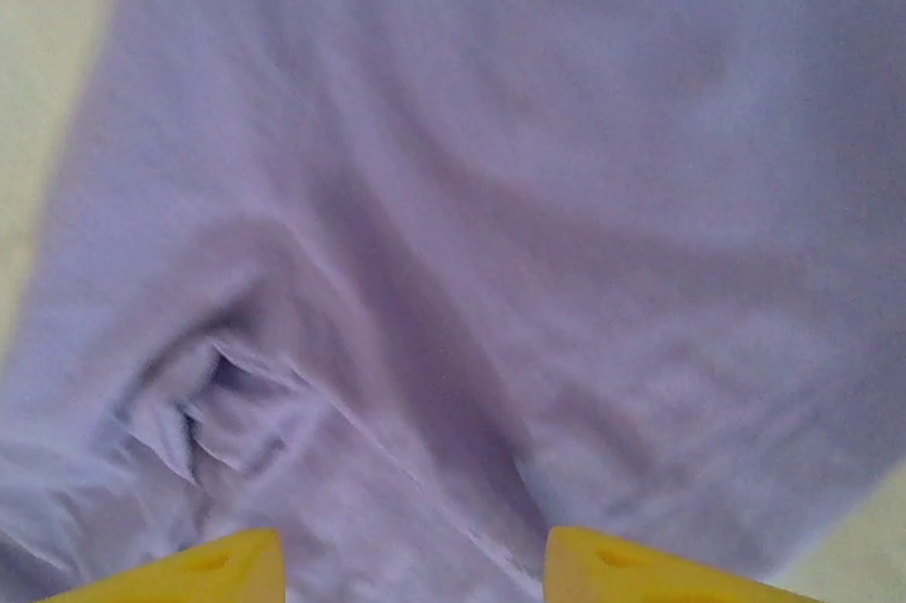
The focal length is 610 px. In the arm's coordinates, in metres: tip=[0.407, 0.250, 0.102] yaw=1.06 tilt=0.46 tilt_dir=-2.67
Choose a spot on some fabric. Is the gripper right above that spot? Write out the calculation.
Fabric: pixel (534, 189)
Where the gripper would land: (525, 397)
Offset right in the picture ≈ 0.001 m
Offset up in the picture ≈ 0.056 m
Picture right, in the arm's axes = (cos(yaw), sin(yaw)) = (cos(1.06), sin(1.06)) = (0.489, 0.872)
Picture up, in the arm's axes = (-sin(yaw), cos(yaw)) = (-0.872, 0.489)
Move = offset right * picture right + offset up * picture up = 0.001 * (0.489, 0.872) + 0.056 * (-0.872, 0.489) = (-0.048, 0.028) m
Target = tip + move = (0.407, 0.250) + (-0.048, 0.028) = (0.359, 0.278) m
Length of the move = sqrt((-0.048)^2 + 0.028^2) = 0.056 m
Lined up (within 0.02 m)? 0.056 >= 0.02, so no
